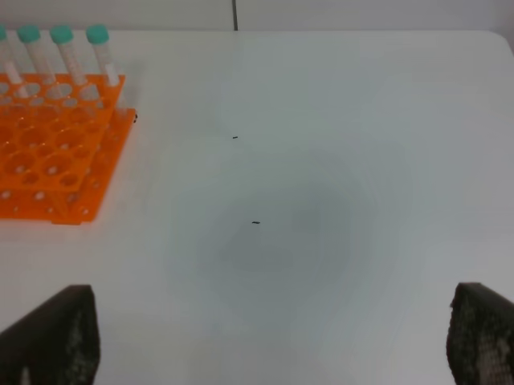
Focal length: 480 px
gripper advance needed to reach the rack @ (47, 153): 35.2 centimeters
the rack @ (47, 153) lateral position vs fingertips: Left 20.3 centimeters
